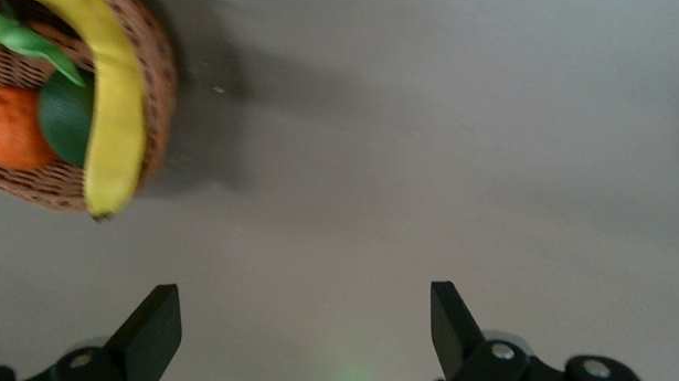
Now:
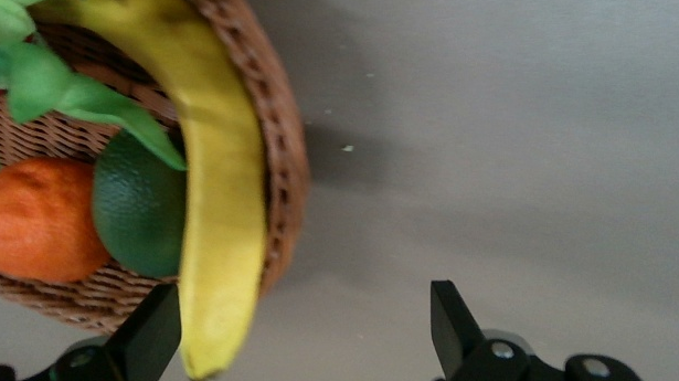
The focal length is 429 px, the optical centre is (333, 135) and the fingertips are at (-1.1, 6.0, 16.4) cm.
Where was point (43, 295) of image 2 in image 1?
[10, 181]
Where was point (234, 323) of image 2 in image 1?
[120, 184]
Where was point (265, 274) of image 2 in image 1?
[147, 163]
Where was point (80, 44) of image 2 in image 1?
[36, 10]
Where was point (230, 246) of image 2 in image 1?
[119, 139]
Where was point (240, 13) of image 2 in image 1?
out of view
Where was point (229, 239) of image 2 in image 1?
[118, 134]
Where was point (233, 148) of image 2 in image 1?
[123, 79]
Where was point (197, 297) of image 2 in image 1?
[96, 167]
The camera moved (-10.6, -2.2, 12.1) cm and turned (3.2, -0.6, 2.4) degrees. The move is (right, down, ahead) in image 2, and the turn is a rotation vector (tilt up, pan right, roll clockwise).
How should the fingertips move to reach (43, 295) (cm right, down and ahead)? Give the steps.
In image 1: (10, 181)
Lens distortion: small
Without the rotation = (10, 181) rotated by (-3.2, 0.6, -2.4) degrees = (17, 218)
Disparity in y = 218 - 295 = -77 px
Pixels from centre = 218 - 135 = 83 px
Depth = (focal length * move down - pixels from centre * move ahead) / disparity = (429 * (-2.2) - 83 * 12.1) / (-77) = (-943.8 - 1004.3) / (-77) = -1948.1 / (-77) = 25.3 cm
Right of the camera ~ -17.4 cm
Down from the camera ~ 9.5 cm
From the fingertips = (right, down, depth) - fingertips = (-17.4, 9.5, 25.3) - (-1.1, 6.0, 16.4) = (-16.3, 3.5, 8.9) cm
Between the fingers? no
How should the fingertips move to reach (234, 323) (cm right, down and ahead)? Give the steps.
In image 1: (120, 184)
Lens distortion: small
Without the rotation = (120, 184) rotated by (-3.2, 0.6, -2.4) degrees = (127, 217)
Disparity in x = 127 - 234 = -107 px
Pixels from centre = 127 - 333 = -206 px
Depth = (focal length * move right - pixels from centre * move ahead) / disparity = (429 * (-10.6) - (-206) * 12.1) / (-107) = (-4547.4 - (-2492.6)) / (-107) = -2054.8 / (-107) = 19.2 cm
Right of the camera = (x - centre x) * depth / focal length = (234 - 333) * 19.2 / 429 = -4.4 cm
Down from the camera = (y - centre y) * depth / focal length = (323 - 135) * 19.2 / 429 = 8.4 cm
From the fingertips = (right, down, depth) - fingertips = (-4.4, 8.4, 19.2) - (-1.1, 6.0, 16.4) = (-3.3, 2.4, 2.8) cm
Between the fingers? no
